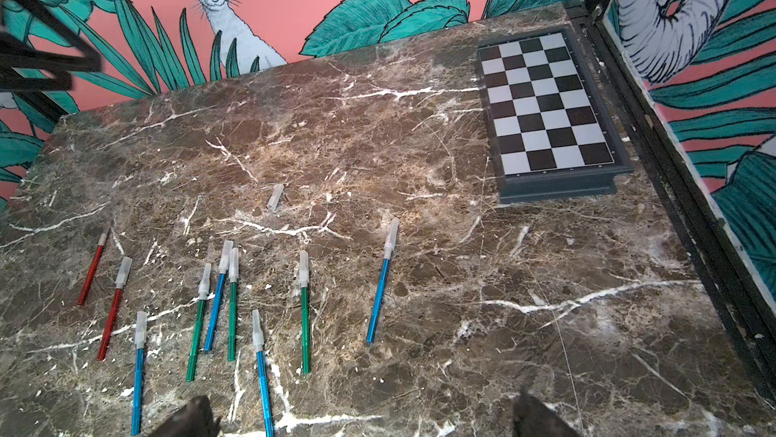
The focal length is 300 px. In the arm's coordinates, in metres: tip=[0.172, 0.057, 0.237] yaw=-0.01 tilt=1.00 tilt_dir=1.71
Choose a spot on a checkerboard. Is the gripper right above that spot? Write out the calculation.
Checkerboard: pixel (548, 119)
Where the gripper would land: (413, 418)
Error right in the image ≈ 0.190 m
Error up in the image ≈ 0.300 m
Image right, in the arm's axes = (cos(yaw), sin(yaw)) = (cos(-0.01), sin(-0.01)) = (1.000, -0.010)
Image up, in the arm's axes = (-sin(yaw), cos(yaw)) = (0.010, 1.000)
Move = error right * image right + error up * image up = 0.190 * (1.000, -0.010) + 0.300 * (0.010, 1.000) = (0.193, 0.298) m
Target = tip + move = (0.172, 0.057) + (0.193, 0.298) = (0.365, 0.355) m
Length of the move = sqrt(0.193^2 + 0.298^2) = 0.355 m
Lined up (within 0.02 m)? 0.355 >= 0.02, so no
